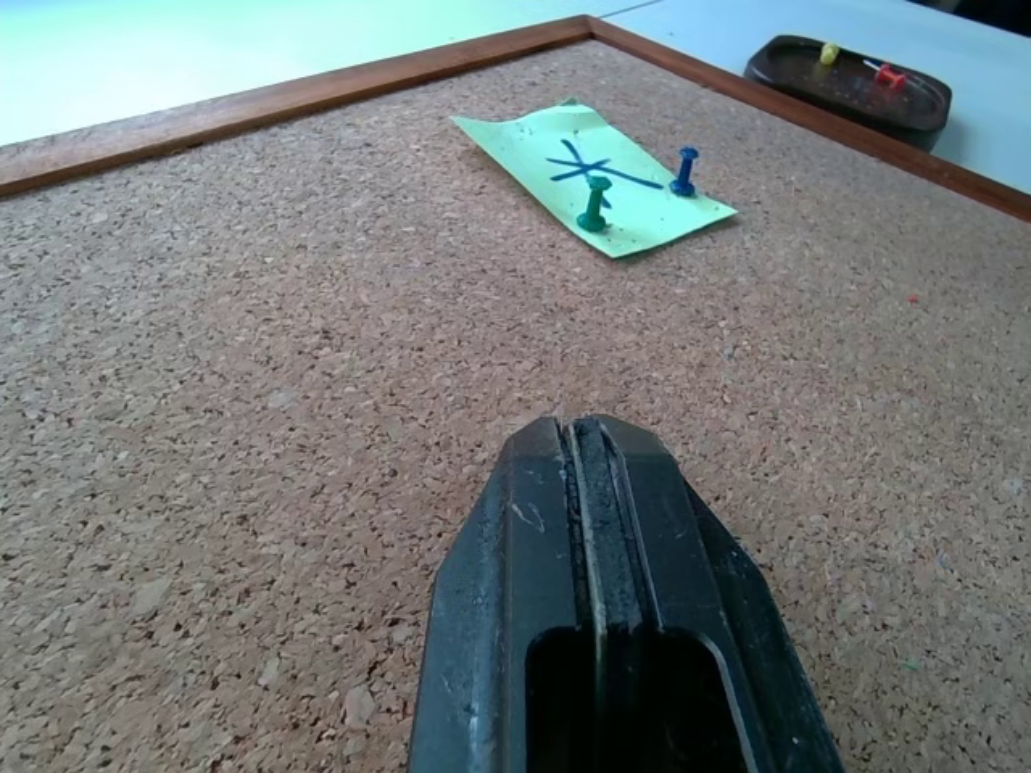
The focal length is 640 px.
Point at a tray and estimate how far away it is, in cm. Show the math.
Pixel: (807, 87)
Edges: (761, 48), (946, 119)
Apparent size = sqrt((946 - 761)^2 + (119 - 48)^2) = 198 px
Physical size: about 9.0 cm
Depth = focal length * physical size / apparent size = 640 * 9.0 / 198 = 29.1 cm
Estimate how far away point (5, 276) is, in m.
0.128
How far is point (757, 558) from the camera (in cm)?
10.8
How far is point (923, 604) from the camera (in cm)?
10.6
